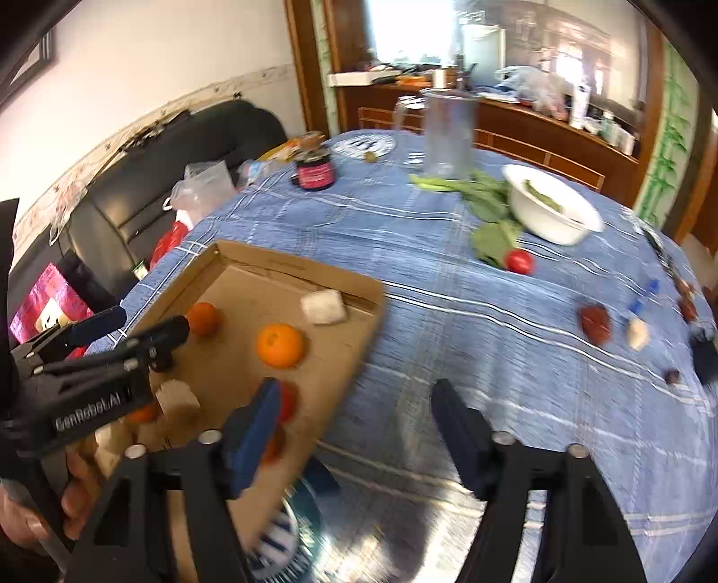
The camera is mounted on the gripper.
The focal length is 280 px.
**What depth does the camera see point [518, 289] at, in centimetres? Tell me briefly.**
The depth of point [518, 289] is 24.1 cm.

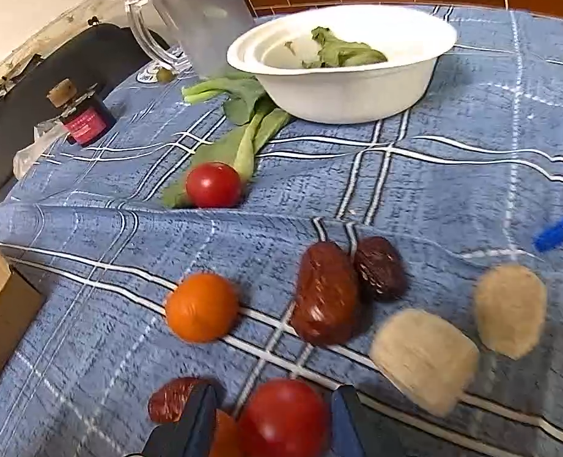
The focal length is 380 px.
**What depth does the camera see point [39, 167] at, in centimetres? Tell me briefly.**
The depth of point [39, 167] is 44.6 cm.

